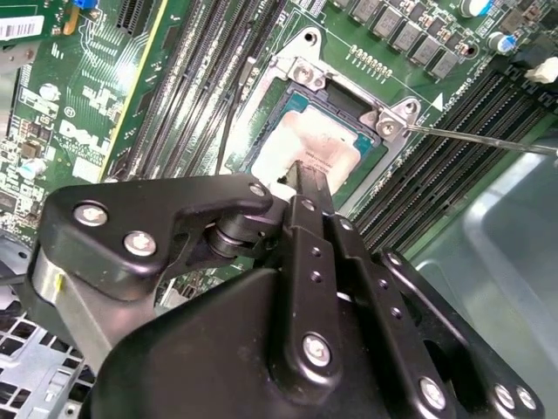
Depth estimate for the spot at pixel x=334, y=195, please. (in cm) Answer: 18.5 centimetres.
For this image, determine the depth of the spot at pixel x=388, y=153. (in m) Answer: 0.172 metres.
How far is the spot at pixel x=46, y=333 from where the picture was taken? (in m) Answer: 0.244 metres.
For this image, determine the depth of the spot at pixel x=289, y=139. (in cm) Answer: 16.3 centimetres.
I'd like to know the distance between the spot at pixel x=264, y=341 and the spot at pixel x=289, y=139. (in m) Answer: 0.110 metres.
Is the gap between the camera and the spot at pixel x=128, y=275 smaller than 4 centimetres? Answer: No.
